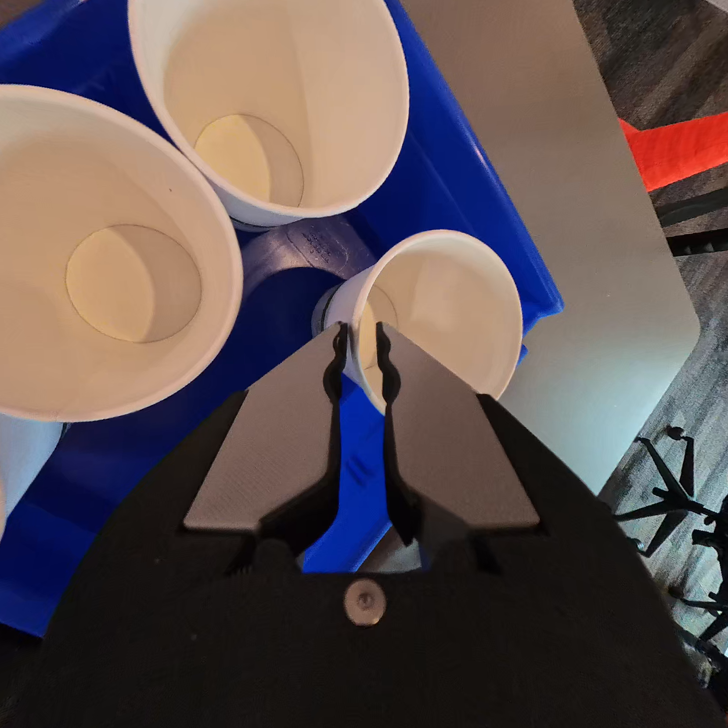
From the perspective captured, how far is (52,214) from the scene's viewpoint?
13.6 centimetres

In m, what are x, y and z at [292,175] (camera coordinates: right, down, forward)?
(-0.043, -0.114, 0.213)

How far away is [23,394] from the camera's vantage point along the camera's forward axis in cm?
10.4

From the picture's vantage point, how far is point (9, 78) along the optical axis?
9.8 centimetres

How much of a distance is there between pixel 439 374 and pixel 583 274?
323mm

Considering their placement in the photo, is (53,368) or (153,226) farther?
(153,226)

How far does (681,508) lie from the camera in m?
1.62

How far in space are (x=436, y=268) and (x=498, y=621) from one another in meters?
0.15

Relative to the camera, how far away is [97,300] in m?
0.18

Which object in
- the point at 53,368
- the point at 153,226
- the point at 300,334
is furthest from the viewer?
the point at 300,334

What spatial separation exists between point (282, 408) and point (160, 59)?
0.12 meters

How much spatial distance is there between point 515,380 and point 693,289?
2.14 metres

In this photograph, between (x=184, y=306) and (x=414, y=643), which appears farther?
(x=184, y=306)

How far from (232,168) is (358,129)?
9.1cm

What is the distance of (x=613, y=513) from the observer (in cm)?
172.8

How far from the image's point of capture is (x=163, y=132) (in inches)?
6.36

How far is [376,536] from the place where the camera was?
0.542 feet

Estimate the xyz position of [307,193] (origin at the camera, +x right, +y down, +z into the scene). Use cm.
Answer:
(-3.3, -10.0, 20.4)

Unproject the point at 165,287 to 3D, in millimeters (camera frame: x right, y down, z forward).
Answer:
(-111, -43, 196)

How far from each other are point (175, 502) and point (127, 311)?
164 mm

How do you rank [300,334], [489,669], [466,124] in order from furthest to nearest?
[300,334]
[466,124]
[489,669]

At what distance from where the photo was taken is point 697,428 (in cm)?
200.6

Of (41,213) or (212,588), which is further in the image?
(41,213)
